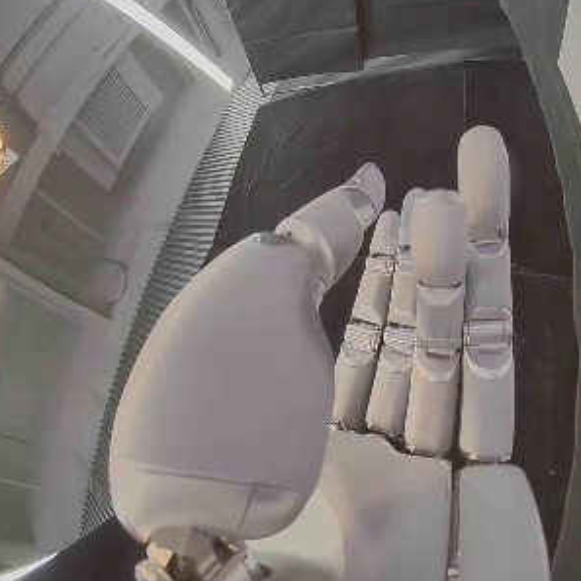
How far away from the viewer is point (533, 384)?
46.8cm

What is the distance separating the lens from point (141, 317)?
4.263ft

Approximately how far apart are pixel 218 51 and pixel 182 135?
0.89 meters

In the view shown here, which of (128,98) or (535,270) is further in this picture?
(128,98)

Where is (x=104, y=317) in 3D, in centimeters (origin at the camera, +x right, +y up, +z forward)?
(-111.0, -13.9, 137.4)

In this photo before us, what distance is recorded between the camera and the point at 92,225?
4.975ft

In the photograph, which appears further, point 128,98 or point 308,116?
point 128,98

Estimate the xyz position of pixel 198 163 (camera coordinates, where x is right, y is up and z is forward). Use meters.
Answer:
(-0.589, 0.637, 1.554)

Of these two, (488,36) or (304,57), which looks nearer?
(488,36)

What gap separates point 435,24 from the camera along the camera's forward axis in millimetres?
801

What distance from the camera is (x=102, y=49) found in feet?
3.88

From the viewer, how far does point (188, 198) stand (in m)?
1.45

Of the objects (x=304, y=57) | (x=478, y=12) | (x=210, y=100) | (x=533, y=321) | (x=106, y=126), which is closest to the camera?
(x=533, y=321)

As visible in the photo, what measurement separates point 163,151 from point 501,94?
6.595 feet

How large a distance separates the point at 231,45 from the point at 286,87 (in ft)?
3.31

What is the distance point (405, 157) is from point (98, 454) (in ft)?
6.12

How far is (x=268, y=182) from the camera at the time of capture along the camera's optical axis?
1.12m

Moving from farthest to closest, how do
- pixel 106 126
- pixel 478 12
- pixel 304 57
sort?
1. pixel 106 126
2. pixel 304 57
3. pixel 478 12

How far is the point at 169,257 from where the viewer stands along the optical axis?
1338 millimetres

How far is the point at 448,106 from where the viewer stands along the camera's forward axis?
0.80 metres

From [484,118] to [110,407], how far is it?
6.610ft

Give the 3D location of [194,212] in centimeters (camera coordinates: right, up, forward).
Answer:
(-51.8, 33.2, 135.5)

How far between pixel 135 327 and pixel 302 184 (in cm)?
105.4
